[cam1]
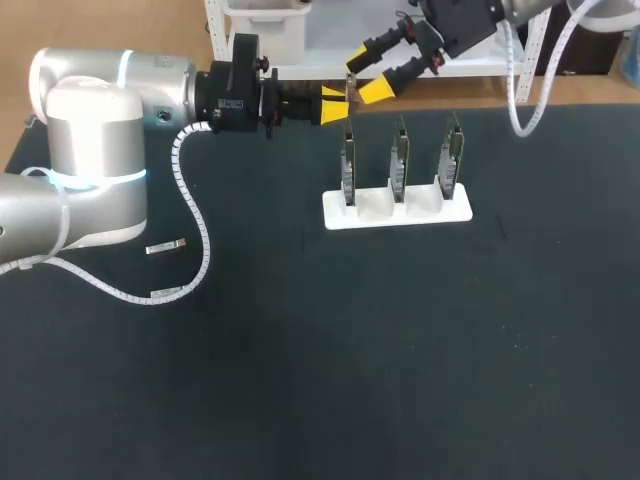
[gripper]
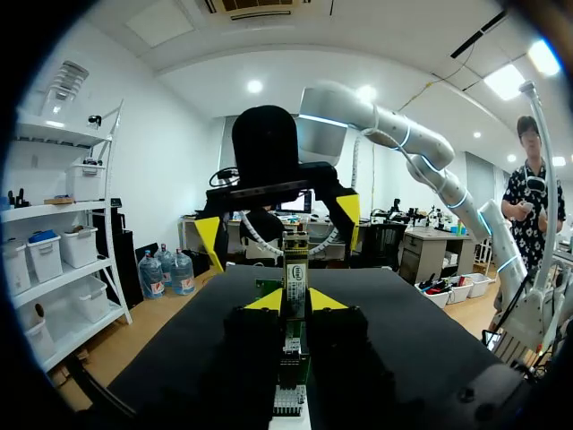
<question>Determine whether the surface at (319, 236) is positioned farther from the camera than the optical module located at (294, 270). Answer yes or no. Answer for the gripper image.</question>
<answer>yes</answer>
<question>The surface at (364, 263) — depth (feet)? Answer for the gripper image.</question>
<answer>5.8 feet</answer>
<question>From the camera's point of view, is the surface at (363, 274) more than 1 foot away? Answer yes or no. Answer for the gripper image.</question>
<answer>yes</answer>
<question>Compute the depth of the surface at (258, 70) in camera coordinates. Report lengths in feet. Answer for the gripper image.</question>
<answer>5.5 feet</answer>
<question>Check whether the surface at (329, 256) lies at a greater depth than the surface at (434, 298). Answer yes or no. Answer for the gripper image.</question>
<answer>yes</answer>
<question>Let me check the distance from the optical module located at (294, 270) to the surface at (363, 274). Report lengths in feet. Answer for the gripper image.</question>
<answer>2.1 feet</answer>
